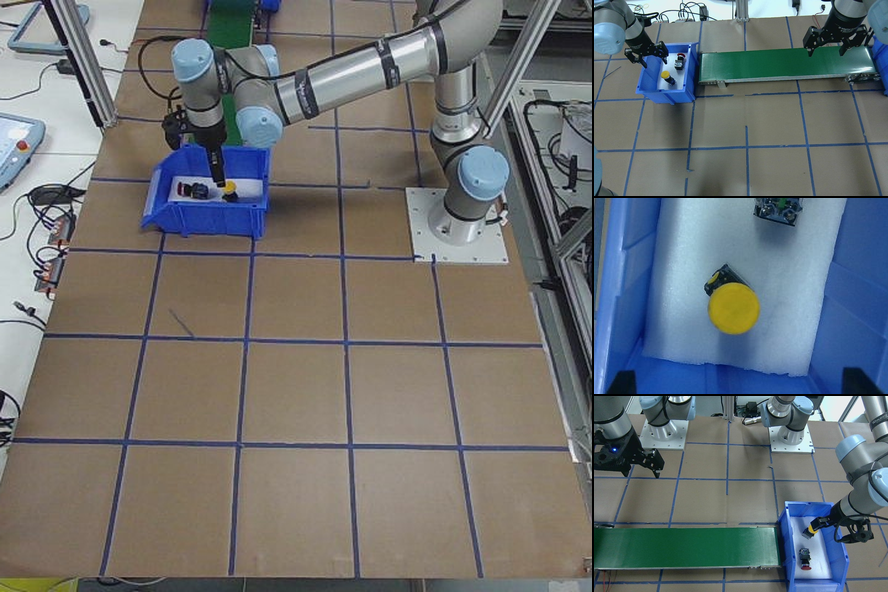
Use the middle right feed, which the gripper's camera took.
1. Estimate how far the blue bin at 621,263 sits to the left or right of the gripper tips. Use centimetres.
Left 6.9cm.
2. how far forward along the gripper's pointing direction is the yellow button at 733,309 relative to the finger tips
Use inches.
3.4in.
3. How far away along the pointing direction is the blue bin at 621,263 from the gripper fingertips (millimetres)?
58mm.
